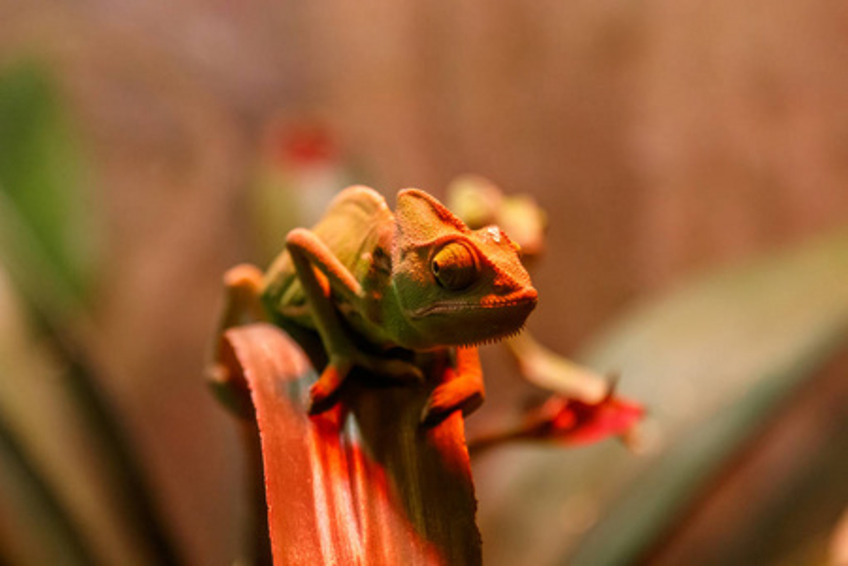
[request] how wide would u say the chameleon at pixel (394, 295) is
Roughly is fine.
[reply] Measured across, the chameleon at pixel (394, 295) comes to 0.04 metres.
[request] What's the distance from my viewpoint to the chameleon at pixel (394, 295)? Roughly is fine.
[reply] The chameleon at pixel (394, 295) has a depth from the camera of 0.24 metres.
